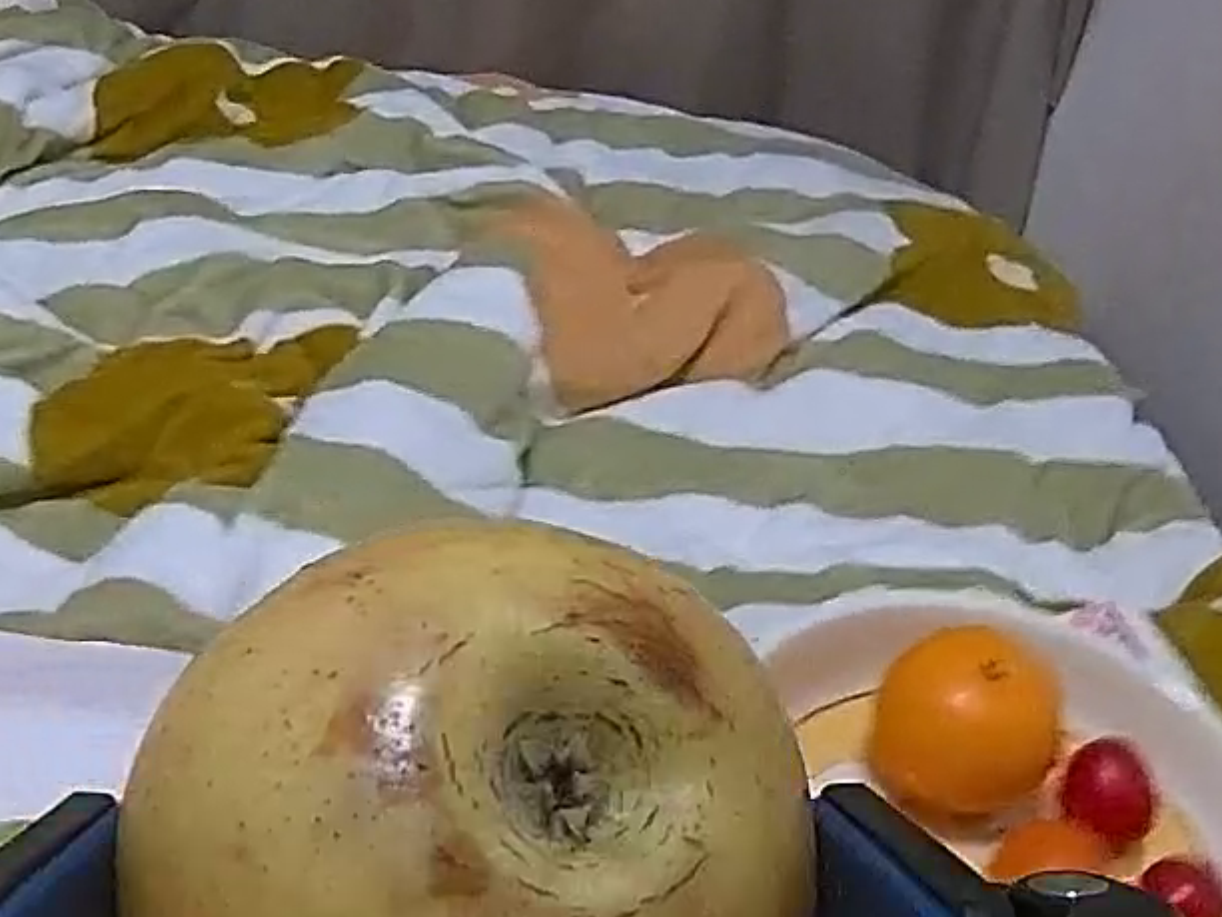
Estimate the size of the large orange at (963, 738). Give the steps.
Physical size ≈ 5.8 cm
Edges: (963, 626), (963, 824)
Size in pixels = 824 − 626 = 198 px
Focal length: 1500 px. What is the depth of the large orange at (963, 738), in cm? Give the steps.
Distance from the camera = focal length × physical size / size in pixels = 1500 × 5.8 / 198 = 43.9 cm
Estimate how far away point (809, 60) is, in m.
1.556
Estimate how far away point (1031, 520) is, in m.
0.908
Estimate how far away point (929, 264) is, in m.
1.175
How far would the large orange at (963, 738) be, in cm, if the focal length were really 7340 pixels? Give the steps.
Distance from the camera = focal length × physical size / size in pixels = 7340 × 5.8 / 198 = 215.0 cm
